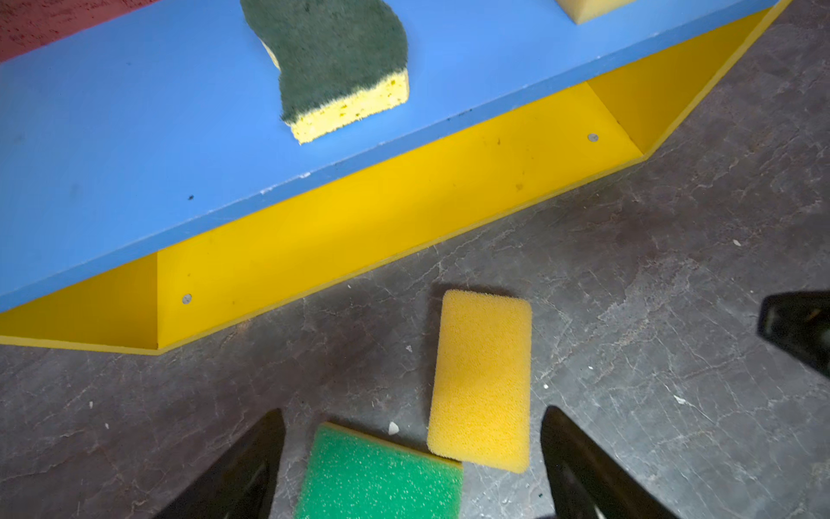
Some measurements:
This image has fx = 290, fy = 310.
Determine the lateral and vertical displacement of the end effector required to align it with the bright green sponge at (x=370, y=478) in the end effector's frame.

You'd move 3.0 centimeters to the left and 13.8 centimeters down.

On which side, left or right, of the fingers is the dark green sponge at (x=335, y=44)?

For the dark green sponge at (x=335, y=44), it's left.

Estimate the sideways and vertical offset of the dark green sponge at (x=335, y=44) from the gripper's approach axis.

Aligning the claw with the dark green sponge at (x=335, y=44) in the gripper's frame takes 3.9 centimeters to the left and 11.1 centimeters up.

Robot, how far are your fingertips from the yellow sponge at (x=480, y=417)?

13.4 centimeters from the fingertips.

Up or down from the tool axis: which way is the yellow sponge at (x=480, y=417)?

To aim directly at the yellow sponge at (x=480, y=417), the end effector must shift, in its own frame, down.

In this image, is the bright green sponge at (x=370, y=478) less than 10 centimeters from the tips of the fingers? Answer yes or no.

No

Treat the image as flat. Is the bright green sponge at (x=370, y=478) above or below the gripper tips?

The bright green sponge at (x=370, y=478) appears below the gripper tips in the image.

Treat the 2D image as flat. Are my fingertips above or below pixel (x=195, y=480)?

In the 2D image, the fingertips are above pixel (x=195, y=480).

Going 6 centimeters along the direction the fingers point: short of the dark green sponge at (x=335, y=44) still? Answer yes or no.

Yes

